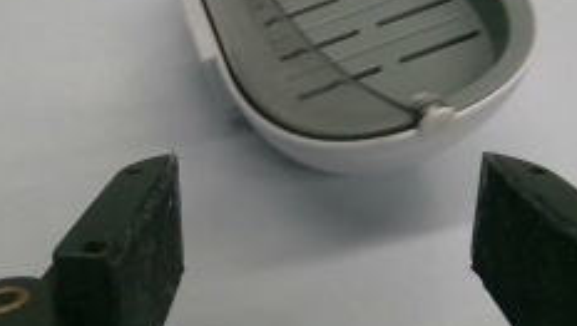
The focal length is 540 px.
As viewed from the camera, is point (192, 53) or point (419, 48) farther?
point (192, 53)

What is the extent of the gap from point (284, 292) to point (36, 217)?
7.3cm

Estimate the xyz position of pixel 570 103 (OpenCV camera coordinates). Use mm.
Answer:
(109, -23, 210)

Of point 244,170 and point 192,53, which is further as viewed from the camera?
point 192,53

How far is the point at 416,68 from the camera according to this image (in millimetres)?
155

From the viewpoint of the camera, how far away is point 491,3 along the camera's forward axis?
152 millimetres

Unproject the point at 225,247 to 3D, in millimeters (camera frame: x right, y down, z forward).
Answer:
(-18, 24, 152)

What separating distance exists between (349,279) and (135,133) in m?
0.081

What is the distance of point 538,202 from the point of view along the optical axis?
0.275ft

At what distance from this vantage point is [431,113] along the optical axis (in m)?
0.129

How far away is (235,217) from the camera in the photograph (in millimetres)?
159

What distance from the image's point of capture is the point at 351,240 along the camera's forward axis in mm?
160

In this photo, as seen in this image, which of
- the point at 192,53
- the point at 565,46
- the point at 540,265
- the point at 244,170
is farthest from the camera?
the point at 565,46

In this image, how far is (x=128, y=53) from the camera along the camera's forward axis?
0.631ft

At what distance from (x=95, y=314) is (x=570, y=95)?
20.3cm

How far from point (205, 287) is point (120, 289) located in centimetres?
7.9

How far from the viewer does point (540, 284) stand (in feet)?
0.271

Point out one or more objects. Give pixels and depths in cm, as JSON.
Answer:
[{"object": "soap dish", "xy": [361, 13], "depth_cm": 17.0}]
